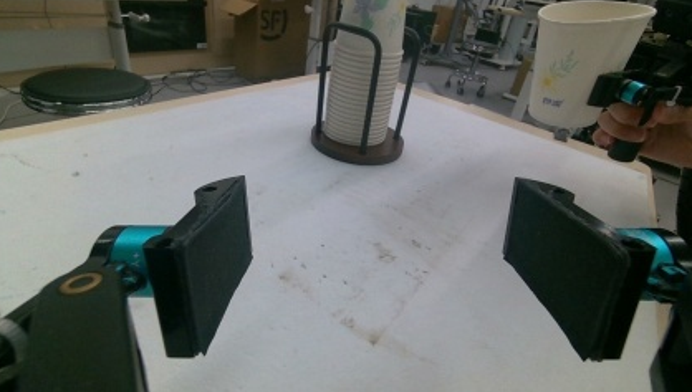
Say which is more distant from the camera: the held cup or the spot at x=492, y=96. spot at x=492, y=96
hey which is further back, the spot at x=489, y=101 or the spot at x=254, y=321 spot at x=489, y=101
